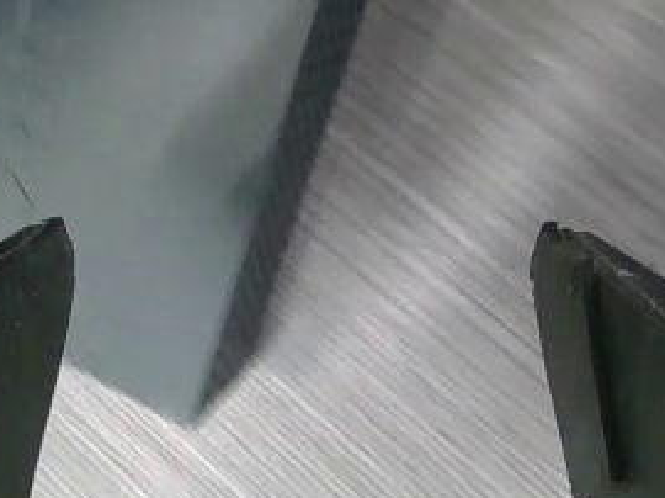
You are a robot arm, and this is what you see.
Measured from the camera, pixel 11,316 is 125 millimetres away.
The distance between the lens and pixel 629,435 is 116 millimetres.
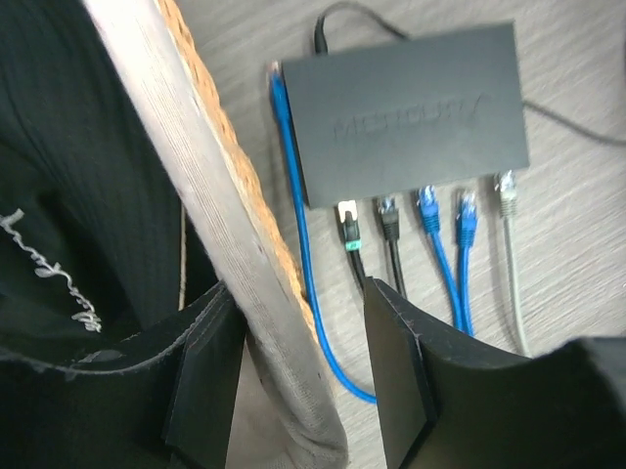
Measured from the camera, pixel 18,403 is 37 millimetres away.
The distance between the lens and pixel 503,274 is 302 millimetres.
